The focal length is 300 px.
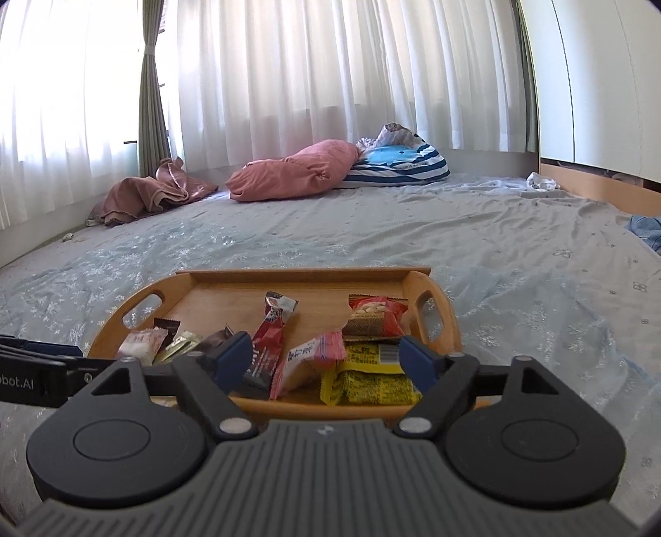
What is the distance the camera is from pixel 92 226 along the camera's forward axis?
1.208 meters

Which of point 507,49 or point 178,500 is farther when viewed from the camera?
point 507,49

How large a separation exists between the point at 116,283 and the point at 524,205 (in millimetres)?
1050

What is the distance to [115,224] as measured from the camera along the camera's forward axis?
1.111 metres

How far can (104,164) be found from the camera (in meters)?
1.287

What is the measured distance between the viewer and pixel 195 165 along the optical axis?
5.673 ft

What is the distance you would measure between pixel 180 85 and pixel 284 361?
1956 mm

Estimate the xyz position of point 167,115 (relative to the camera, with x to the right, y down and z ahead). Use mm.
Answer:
(-1019, -950, 1625)

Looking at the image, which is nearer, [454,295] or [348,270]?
[454,295]

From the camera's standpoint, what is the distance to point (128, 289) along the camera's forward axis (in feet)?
1.407

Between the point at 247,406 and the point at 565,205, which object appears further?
the point at 565,205

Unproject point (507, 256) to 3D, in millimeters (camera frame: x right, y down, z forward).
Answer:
(299, -11, 450)

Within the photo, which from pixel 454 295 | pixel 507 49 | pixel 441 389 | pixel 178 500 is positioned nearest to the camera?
pixel 178 500

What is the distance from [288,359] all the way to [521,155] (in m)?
1.811

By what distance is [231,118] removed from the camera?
1614mm

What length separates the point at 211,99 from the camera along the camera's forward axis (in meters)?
1.584

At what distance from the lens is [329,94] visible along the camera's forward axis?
151.9 centimetres

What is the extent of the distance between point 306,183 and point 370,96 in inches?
31.74

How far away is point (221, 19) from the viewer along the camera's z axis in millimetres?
1361

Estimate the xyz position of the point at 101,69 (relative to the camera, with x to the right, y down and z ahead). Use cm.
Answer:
(-127.1, -109.2, 111.6)

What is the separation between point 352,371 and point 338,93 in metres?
1.642

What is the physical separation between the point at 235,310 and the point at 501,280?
0.350m

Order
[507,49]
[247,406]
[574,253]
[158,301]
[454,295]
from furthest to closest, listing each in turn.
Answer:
1. [507,49]
2. [574,253]
3. [158,301]
4. [454,295]
5. [247,406]
